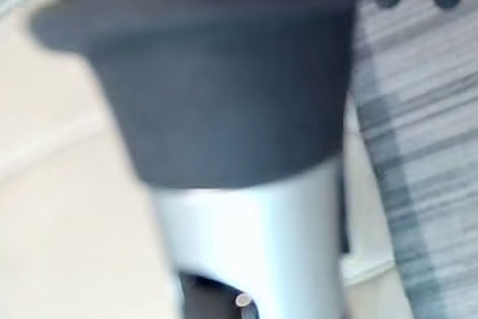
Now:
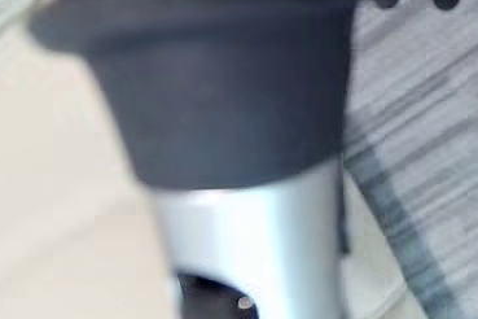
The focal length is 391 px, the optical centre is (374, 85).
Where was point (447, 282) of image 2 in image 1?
[435, 274]
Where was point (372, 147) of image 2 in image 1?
[394, 131]
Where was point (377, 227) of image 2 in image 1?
[380, 207]
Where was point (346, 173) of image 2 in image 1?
[363, 150]
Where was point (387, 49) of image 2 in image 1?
[428, 44]
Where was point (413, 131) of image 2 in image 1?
[435, 125]
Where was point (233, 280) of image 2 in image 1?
moved
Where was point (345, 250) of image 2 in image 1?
on the gripper
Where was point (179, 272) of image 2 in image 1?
on the gripper
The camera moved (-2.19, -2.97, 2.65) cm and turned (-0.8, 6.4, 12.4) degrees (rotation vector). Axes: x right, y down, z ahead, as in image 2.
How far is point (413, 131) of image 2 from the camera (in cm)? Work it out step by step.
Match in image 1: (435, 125)
Lens distortion: small
Without the rotation = (435, 125) rotated by (0.8, -6.4, -12.4) degrees = (398, 110)
Disparity in y = 110 − 131 = -21 px
Pixels from centre = 110 − 85 = 25 px
Depth = (focal length × move down − pixels from centre × move ahead) / disparity = (391 × (-2.97) − 25 × 2.65) / (-21) = (-1161.27 − 66.25) / (-21) = -1227.52 / (-21) = 58.5 cm
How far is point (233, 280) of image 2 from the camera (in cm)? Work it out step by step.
Match in image 1: it moved, so can't triangulate
Depth ≈ 5.1 cm
